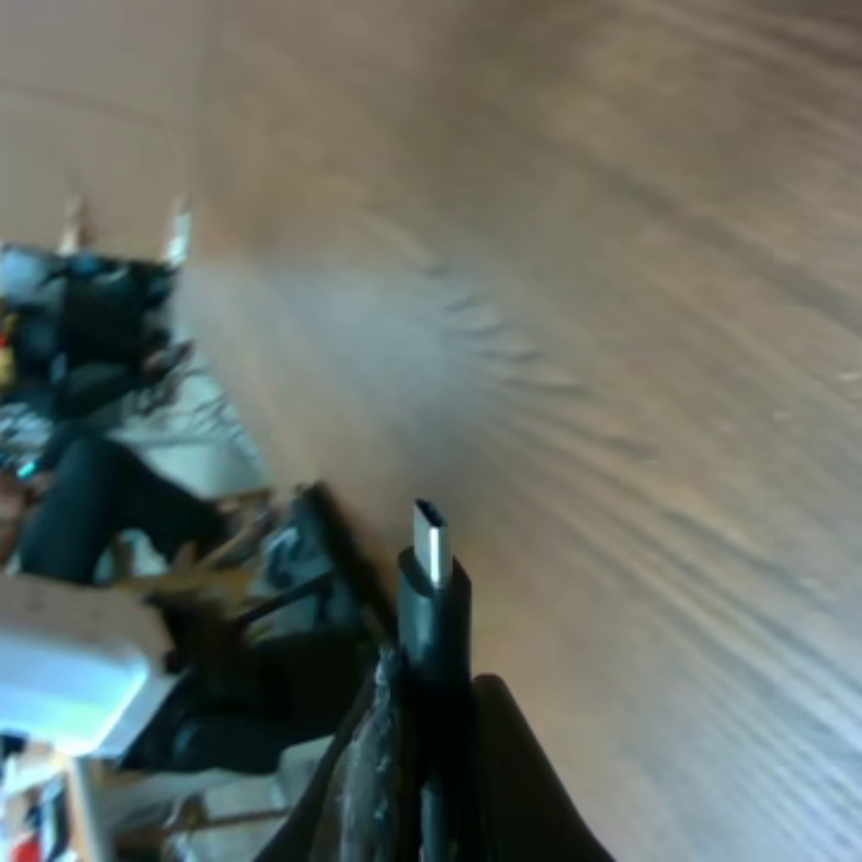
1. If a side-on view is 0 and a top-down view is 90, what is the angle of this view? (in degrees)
35
